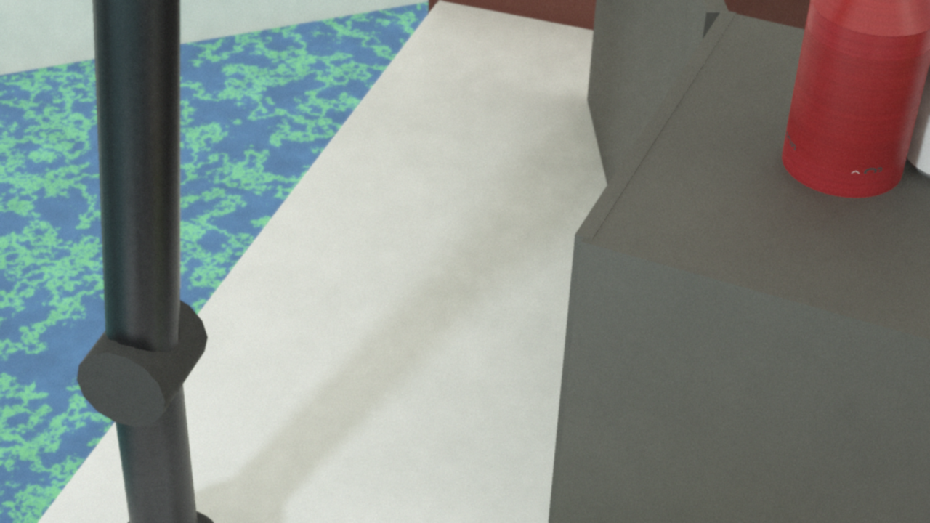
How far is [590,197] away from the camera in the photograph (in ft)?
4.375

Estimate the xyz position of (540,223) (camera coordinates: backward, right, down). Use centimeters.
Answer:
(-130.1, 6.2, -3.2)

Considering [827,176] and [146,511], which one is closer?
[827,176]

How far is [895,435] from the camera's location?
2.475 ft

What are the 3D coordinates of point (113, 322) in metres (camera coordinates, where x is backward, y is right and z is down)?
(-0.837, -0.187, 0.032)

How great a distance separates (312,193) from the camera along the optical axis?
4.346ft

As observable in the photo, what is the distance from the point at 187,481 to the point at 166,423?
5.5 cm

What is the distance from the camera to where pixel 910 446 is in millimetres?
754

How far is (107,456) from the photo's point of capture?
1.071 metres

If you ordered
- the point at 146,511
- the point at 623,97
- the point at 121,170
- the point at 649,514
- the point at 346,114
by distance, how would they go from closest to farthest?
the point at 121,170 < the point at 649,514 < the point at 146,511 < the point at 623,97 < the point at 346,114

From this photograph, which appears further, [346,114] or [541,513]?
[346,114]

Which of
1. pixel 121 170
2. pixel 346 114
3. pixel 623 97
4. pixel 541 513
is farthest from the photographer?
pixel 346 114

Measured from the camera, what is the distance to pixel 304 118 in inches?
113.59

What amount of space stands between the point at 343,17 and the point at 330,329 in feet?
6.850

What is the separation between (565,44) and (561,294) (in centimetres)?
39.3

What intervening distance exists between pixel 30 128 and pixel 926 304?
2336 millimetres

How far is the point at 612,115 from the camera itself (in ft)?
4.296

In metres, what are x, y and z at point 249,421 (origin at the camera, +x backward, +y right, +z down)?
(-1.102, -0.151, 0.112)

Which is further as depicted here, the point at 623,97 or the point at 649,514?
the point at 623,97

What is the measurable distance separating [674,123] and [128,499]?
0.385m

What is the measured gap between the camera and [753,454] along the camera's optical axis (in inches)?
31.41

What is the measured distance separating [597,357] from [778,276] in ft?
0.351

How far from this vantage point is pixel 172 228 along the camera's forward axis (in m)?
0.804
